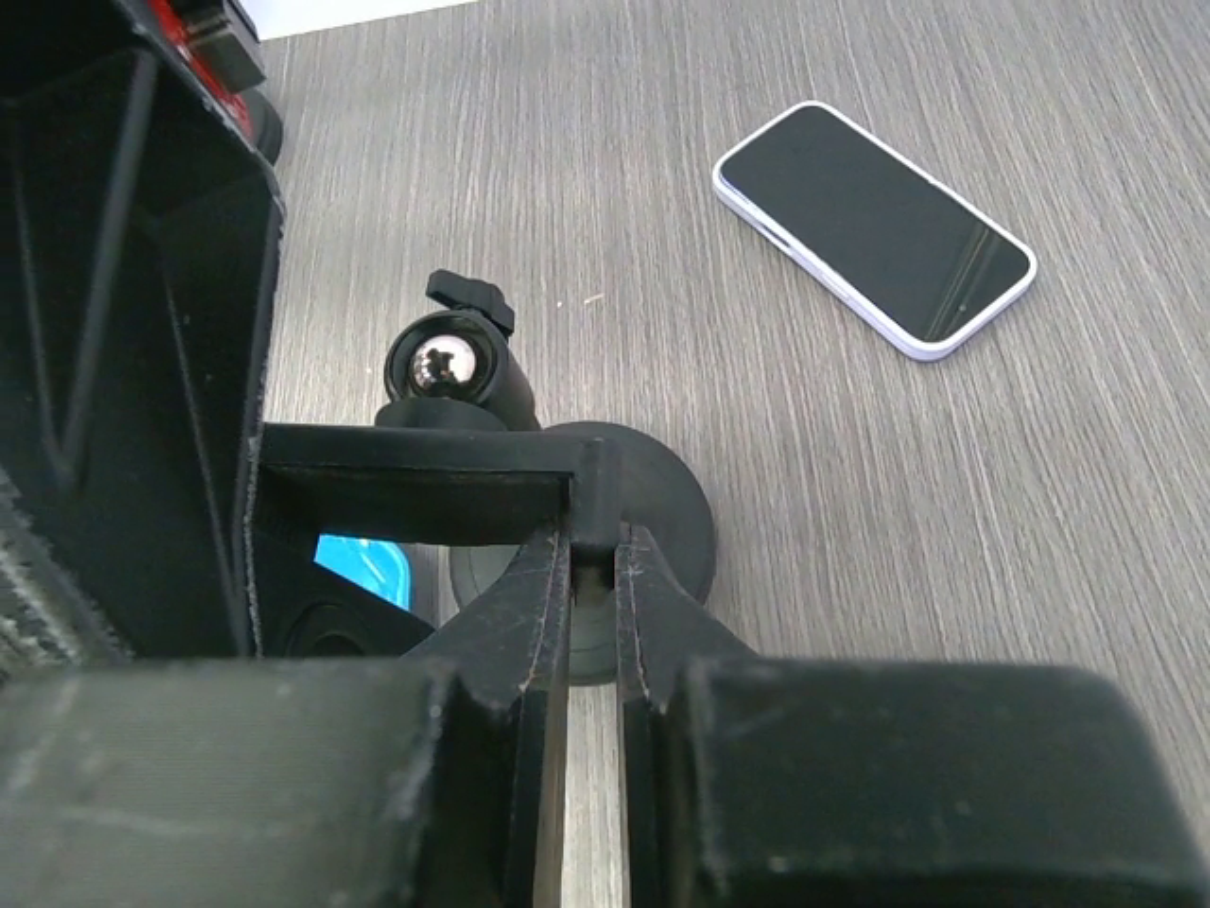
**In three-dimensional space, how far apart are the phone @ column 889, row 237 and the polished metal ball @ column 443, row 360 in cm? Answer in a sentence.**
The polished metal ball @ column 443, row 360 lies at a distance from the phone @ column 889, row 237 of about 25.6 cm.

